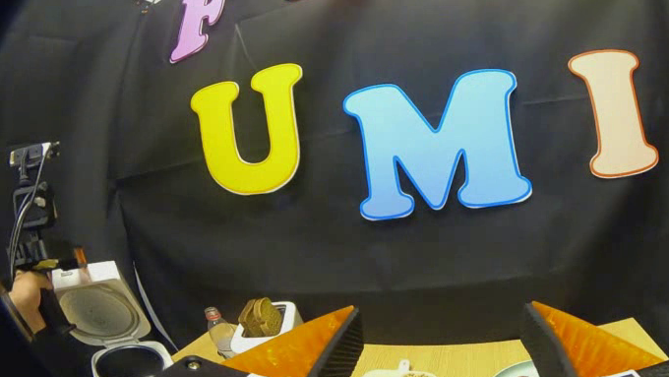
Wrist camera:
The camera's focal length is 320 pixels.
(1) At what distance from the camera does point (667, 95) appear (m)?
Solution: 0.361 m
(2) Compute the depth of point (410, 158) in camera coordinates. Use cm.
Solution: 62.3 cm
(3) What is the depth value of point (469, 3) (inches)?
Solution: 21.7 in
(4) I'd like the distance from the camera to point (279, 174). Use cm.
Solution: 74.0 cm
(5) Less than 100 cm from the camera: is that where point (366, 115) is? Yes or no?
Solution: yes
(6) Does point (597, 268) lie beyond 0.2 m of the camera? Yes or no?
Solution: yes
